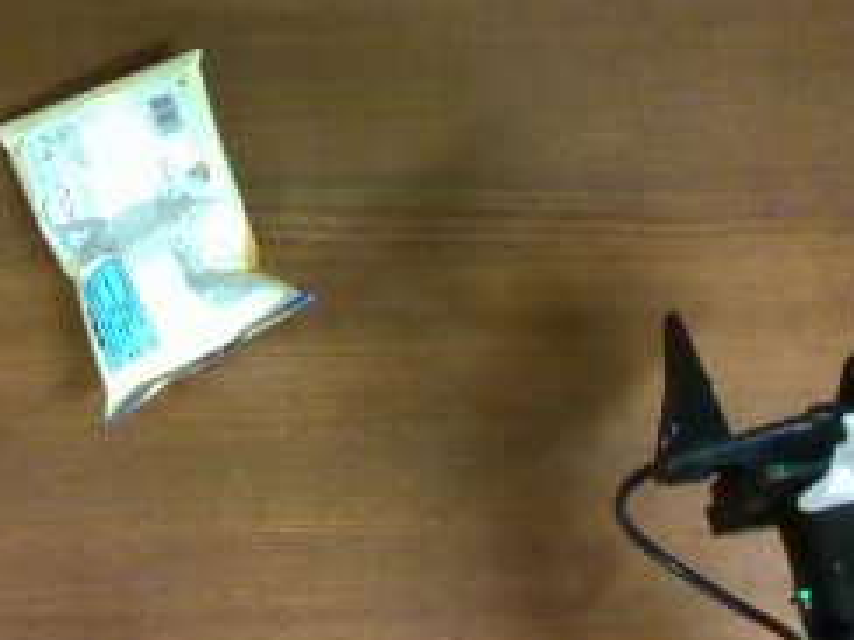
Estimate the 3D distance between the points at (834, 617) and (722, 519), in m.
0.062
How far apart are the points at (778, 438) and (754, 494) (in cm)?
2.8
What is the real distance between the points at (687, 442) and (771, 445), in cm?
3.6
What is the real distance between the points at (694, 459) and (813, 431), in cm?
5.4
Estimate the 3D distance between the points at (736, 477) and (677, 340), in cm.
7.3
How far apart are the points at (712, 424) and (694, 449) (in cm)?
1.5
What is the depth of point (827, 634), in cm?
68.7
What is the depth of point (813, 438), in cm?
70.3
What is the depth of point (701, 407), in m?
0.716
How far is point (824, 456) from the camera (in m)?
0.699
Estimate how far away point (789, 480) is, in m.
0.696
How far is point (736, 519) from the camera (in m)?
0.727
